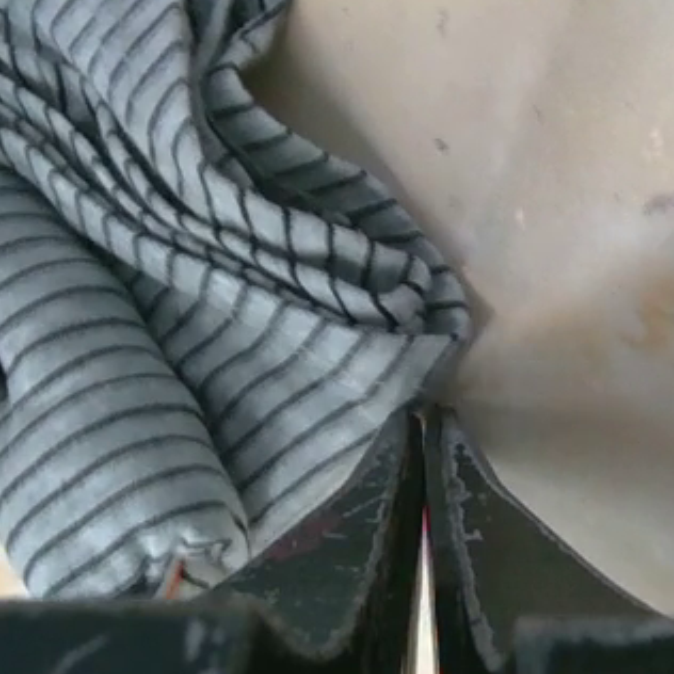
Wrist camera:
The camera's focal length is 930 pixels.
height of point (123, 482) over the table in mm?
33mm
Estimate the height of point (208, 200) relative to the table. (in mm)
19mm
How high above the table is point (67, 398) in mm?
31mm
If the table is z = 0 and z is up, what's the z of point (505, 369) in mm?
0mm
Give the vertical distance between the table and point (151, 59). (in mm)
18mm
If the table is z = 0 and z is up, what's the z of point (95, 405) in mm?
30mm
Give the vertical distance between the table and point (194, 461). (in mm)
24mm
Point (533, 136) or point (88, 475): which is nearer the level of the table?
Point (533, 136)
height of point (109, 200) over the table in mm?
19mm
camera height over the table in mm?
116mm
